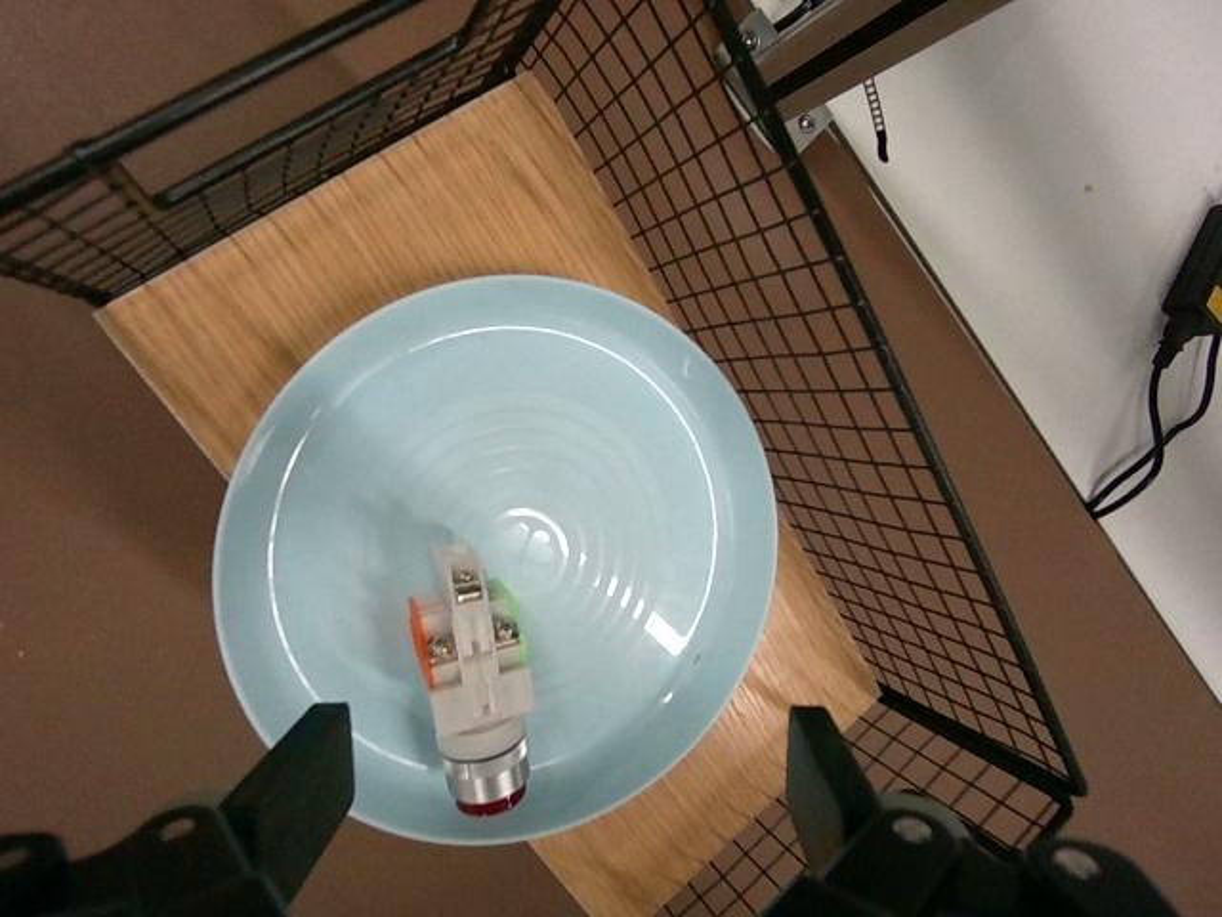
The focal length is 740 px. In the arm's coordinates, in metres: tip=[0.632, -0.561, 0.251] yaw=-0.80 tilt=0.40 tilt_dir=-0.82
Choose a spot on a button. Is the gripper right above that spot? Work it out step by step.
Button: at (474, 660)
Spot straight below the gripper: (506, 663)
Error right in the picture ≈ -0.010 m
Error up in the picture ≈ 0.003 m
Picture right, in the arm's axes = (cos(yaw), sin(yaw)) = (cos(-0.80), sin(-0.80)) = (0.697, -0.717)
Picture up, in the arm's axes = (-sin(yaw), cos(yaw)) = (0.717, 0.697)
Move = error right × picture right + error up × picture up = -0.010 × (0.697, -0.717) + 0.003 × (0.717, 0.697) = (-0.005, 0.009) m
New position = tip + move = (0.632, -0.561) + (-0.005, 0.009) = (0.627, -0.552) m
Length of the move = √((-0.005)² + 0.009²) = 0.010 m
Lined up (within 0.02 m)? 0.010 < 0.02, so yes
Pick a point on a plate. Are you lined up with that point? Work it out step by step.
Plate: at (573, 440)
Spot straight below the gripper: (506, 663)
Error right in the picture ≈ 0.033 m
Error up in the picture ≈ 0.063 m
Picture right, in the arm's axes = (cos(yaw), sin(yaw)) = (cos(-0.80), sin(-0.80)) = (0.697, -0.717)
Picture up, in the arm's axes = (-sin(yaw), cos(yaw)) = (0.717, 0.697)
Move = error right × picture right + error up × picture up = 0.033 × (0.697, -0.717) + 0.063 × (0.717, 0.697) = (0.068, 0.020) m
New position = tip + move = (0.632, -0.561) + (0.068, 0.020) = (0.700, -0.541) m
Length of the move = √(0.068² + 0.020²) = 0.071 m
Lined up (within 0.02 m)? 0.071 ≥ 0.02, so no
